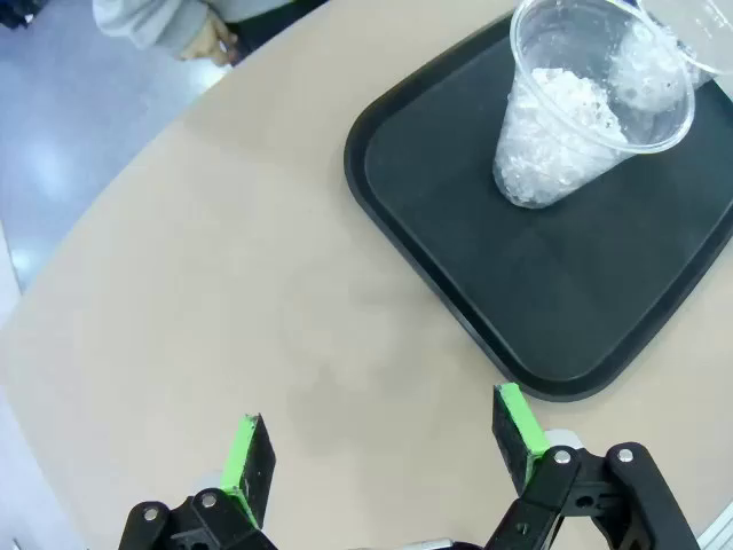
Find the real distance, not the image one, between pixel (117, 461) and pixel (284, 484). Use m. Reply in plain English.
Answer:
The estimated distance from pixel (284, 484) to pixel (117, 461) is 0.170m.
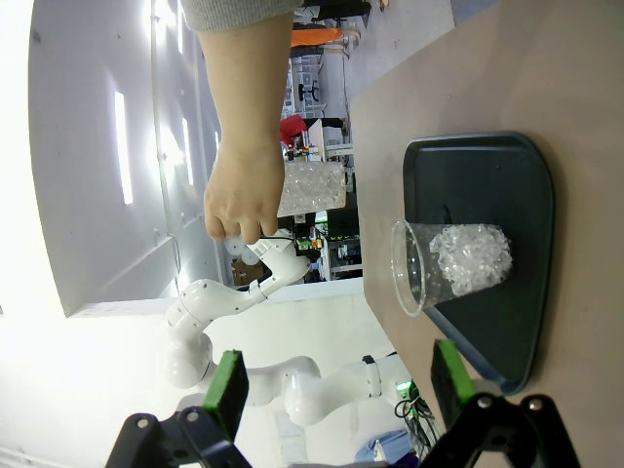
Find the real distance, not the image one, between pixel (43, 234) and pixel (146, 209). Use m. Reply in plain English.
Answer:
The estimated distance from pixel (146, 209) to pixel (43, 234) is 1.617m.
